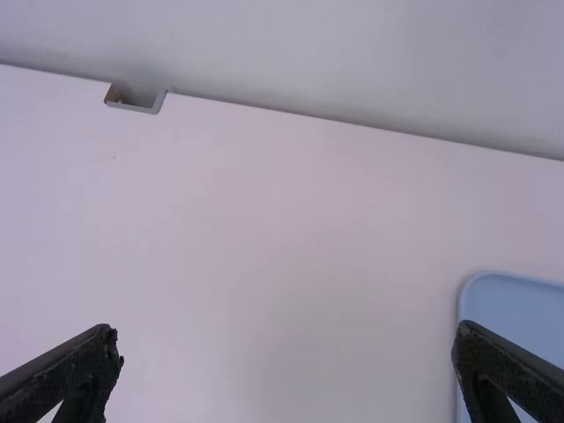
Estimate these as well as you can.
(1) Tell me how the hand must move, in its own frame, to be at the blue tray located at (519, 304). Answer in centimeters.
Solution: right: 21; down: 13; forward: 17
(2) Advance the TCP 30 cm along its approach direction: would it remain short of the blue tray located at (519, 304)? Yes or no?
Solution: no
